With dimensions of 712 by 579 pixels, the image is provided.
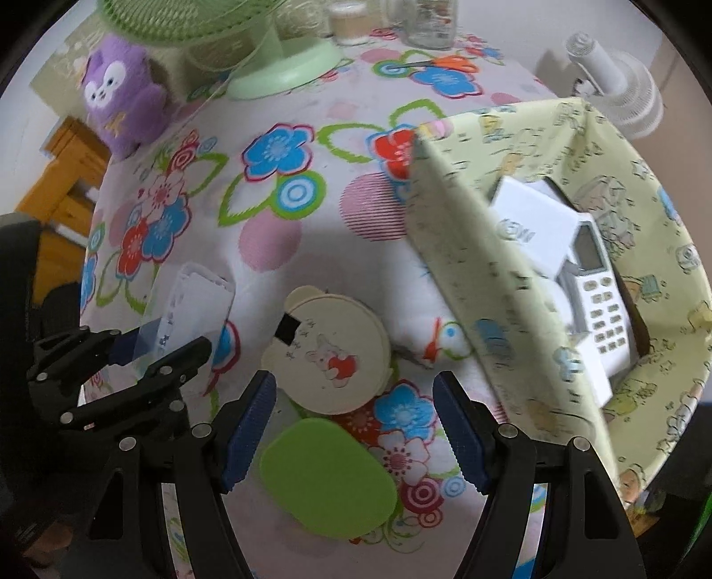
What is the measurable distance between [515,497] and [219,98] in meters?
0.474

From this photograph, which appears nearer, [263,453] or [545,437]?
[545,437]

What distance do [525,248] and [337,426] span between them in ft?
0.519

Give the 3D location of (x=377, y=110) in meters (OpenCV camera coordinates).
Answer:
(0.024, -0.195, 0.225)

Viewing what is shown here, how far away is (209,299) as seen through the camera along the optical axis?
0.157 meters

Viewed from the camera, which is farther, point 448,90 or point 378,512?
point 448,90

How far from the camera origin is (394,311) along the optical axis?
17.7 cm

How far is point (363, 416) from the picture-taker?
164mm

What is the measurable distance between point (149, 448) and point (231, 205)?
0.689ft

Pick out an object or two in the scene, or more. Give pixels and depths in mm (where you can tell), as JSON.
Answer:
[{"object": "green lid", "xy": [327, 481], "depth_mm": 149}, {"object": "white box", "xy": [530, 223], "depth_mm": 133}, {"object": "round cream case", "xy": [332, 356], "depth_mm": 161}, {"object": "remote", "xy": [601, 299]}, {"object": "fabric bin", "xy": [512, 276], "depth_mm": 81}]

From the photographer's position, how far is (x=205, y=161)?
0.785 ft

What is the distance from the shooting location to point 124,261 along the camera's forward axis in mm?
225

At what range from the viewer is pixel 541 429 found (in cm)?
9.6

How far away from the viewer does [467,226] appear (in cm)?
9.4

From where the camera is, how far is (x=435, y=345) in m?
0.169

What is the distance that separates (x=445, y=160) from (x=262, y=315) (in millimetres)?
153

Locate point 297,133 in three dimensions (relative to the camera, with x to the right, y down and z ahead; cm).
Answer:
(-5.5, -16.8, 22.9)
